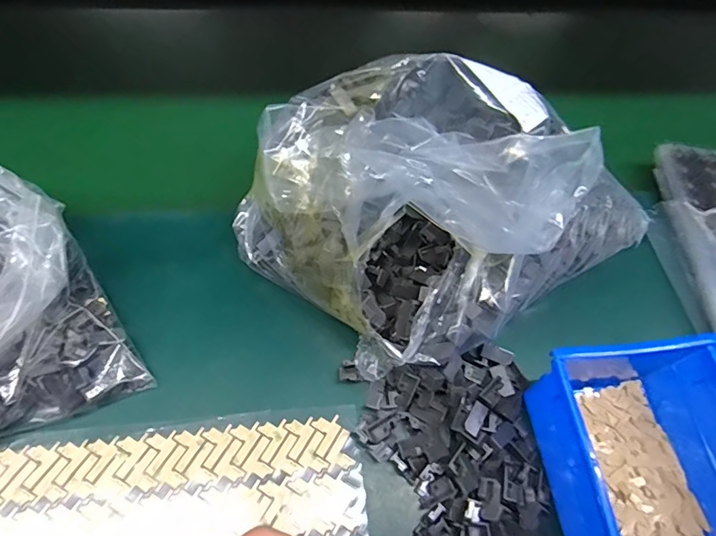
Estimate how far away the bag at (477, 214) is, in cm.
32.4
